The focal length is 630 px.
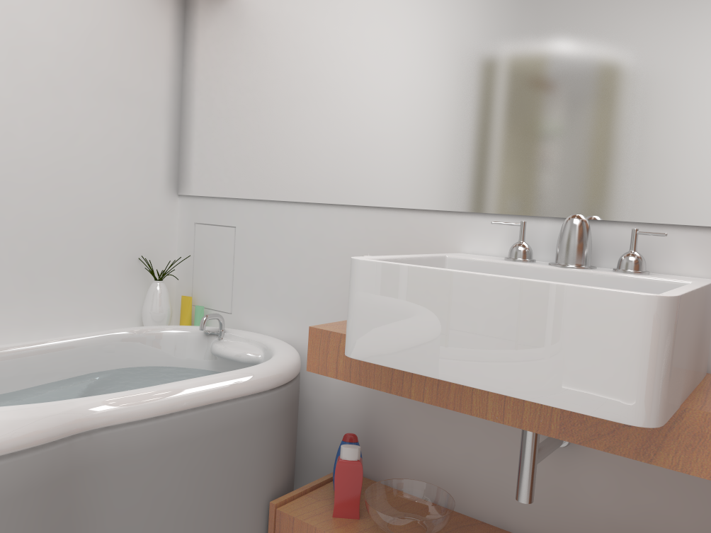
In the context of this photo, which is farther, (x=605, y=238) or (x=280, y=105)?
(x=280, y=105)

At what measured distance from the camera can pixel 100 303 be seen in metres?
2.32

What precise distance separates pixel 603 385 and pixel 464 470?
2.85ft

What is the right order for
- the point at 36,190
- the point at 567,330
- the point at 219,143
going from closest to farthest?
the point at 567,330 → the point at 36,190 → the point at 219,143

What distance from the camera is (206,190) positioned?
8.01 ft

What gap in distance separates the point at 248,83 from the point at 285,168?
367 mm

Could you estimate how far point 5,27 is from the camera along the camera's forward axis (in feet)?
6.42

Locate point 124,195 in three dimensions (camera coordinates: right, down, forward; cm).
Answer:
(-87, -27, 235)

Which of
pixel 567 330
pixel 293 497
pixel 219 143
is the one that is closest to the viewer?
pixel 567 330

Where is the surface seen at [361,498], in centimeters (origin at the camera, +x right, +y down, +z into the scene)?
(2, 70, 188)

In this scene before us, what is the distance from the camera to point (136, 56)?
233cm

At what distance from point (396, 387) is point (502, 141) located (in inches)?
28.6

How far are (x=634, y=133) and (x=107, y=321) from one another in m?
1.88

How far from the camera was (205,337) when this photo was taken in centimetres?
225

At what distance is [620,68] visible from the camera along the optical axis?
1528 mm

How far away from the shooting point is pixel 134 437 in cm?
145

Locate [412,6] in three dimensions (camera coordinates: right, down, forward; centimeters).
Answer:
(17, -77, 187)

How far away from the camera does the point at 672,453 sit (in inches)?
46.0

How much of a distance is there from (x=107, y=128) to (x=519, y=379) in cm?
179

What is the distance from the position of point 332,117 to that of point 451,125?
0.44 m

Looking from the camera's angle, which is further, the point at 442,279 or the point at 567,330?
the point at 442,279

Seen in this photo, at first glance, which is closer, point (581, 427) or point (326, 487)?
point (581, 427)

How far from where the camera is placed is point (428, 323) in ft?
4.10
